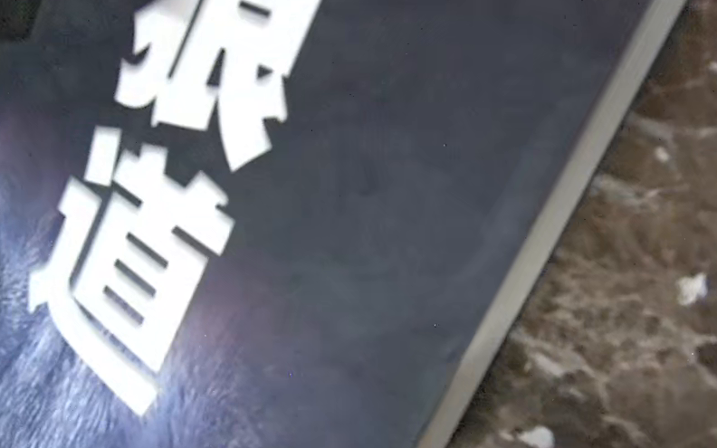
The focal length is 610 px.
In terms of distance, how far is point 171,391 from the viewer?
4.31 inches

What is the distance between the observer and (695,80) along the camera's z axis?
0.332ft

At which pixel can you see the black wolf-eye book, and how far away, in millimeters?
(260, 198), 108 millimeters

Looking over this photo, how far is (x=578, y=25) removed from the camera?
87 mm

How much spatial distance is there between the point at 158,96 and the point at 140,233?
26 millimetres

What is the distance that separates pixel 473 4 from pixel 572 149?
26 mm

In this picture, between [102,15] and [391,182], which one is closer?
[391,182]

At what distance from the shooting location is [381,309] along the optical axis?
92mm

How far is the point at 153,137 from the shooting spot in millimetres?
124

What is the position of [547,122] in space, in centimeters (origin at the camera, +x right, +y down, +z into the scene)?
(2.5, -1.2, 8.6)

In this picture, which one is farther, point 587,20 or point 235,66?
point 235,66

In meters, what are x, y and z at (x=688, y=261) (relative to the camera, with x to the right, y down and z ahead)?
(0.050, 0.006, 0.096)

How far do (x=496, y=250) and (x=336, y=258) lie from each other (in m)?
0.03

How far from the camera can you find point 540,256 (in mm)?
90

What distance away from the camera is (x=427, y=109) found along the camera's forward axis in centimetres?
9.5

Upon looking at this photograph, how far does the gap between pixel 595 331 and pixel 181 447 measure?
7.4 centimetres

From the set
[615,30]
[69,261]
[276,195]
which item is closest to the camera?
[615,30]

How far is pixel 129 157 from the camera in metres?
0.13
